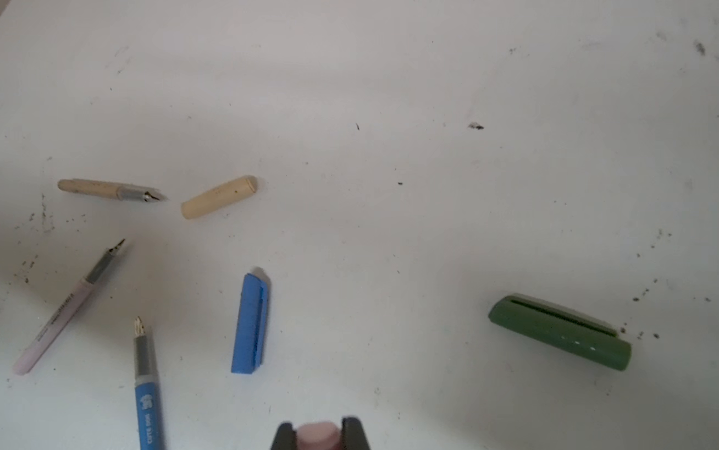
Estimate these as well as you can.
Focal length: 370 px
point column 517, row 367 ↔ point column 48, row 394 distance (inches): 12.3
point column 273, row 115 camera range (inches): 11.5
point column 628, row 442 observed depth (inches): 6.9
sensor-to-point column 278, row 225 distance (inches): 10.0
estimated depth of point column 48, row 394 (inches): 9.6
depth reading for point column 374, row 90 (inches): 11.0
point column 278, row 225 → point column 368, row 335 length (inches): 3.7
